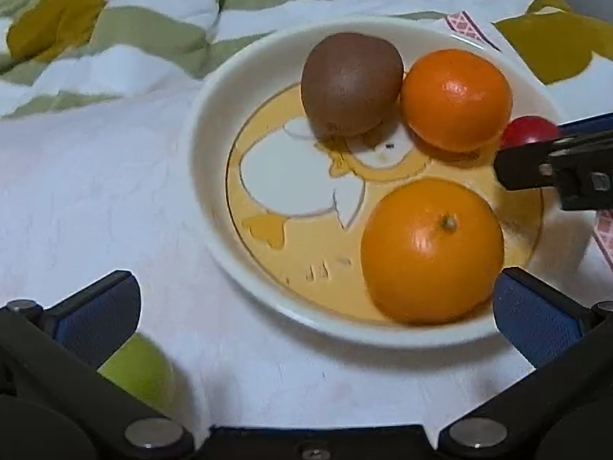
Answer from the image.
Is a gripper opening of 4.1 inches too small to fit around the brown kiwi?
No.
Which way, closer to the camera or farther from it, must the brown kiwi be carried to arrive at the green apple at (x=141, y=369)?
Closer.
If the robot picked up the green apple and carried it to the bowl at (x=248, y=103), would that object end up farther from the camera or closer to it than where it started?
Farther.
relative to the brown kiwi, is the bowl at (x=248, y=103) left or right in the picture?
Left.
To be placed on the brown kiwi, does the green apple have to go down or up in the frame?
Up.
